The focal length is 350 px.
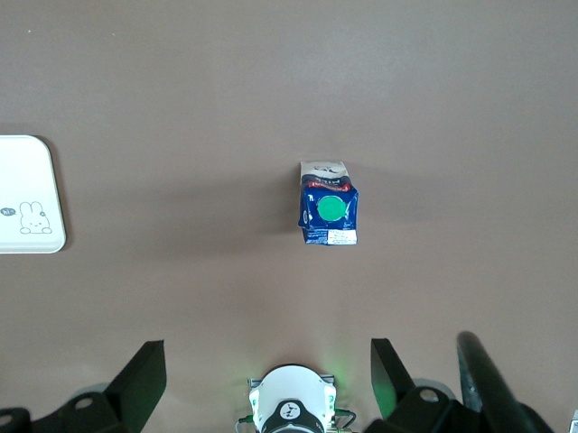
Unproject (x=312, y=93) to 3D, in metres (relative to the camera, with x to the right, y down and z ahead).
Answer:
(0.037, -0.212, 0.592)

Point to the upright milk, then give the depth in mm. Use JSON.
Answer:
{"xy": [329, 214], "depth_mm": 438}

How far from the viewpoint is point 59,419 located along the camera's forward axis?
100 mm

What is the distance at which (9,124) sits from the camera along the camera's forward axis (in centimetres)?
60.6

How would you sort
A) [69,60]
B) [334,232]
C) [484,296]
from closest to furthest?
[334,232]
[69,60]
[484,296]

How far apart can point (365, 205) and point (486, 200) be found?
22.5cm

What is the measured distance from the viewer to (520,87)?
1.926 feet

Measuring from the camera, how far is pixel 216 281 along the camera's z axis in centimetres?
69.3

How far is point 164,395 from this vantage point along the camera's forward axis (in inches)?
30.53

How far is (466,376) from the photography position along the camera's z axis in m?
0.14

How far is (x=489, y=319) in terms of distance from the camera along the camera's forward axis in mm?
716

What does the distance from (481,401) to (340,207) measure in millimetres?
333

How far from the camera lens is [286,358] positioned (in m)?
0.74

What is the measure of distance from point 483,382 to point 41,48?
0.74 m

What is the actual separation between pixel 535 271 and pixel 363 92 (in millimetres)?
491

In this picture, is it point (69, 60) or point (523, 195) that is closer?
point (69, 60)

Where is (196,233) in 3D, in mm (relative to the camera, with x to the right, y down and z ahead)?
(-180, 29, 664)

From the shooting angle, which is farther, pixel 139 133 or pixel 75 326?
pixel 75 326
